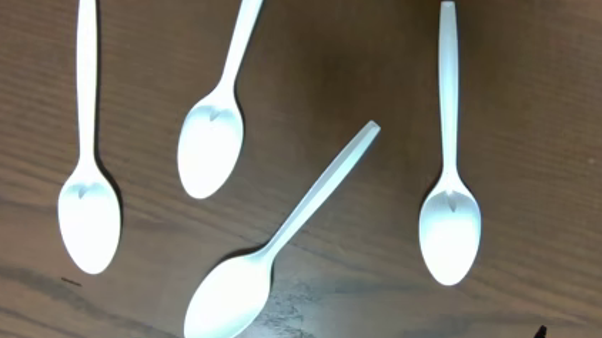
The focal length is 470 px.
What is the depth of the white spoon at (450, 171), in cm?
28.3
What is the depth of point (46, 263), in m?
0.28
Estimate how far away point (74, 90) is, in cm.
27.6
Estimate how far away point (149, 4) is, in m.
0.27
